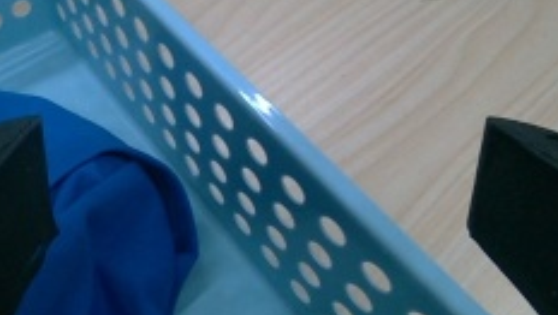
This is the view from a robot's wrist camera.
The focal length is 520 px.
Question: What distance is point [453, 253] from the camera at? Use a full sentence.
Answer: In this image, the depth of point [453, 253] is roughly 8.5 in.

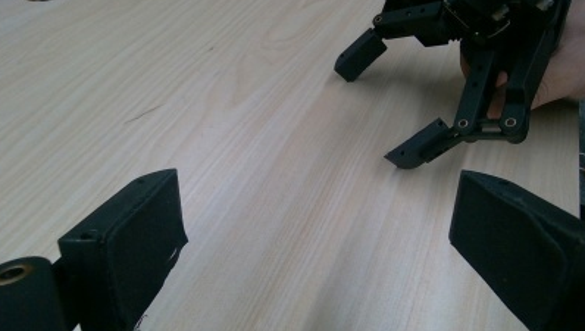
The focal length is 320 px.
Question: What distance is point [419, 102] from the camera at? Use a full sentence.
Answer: In this image, the depth of point [419, 102] is roughly 10.1 in.

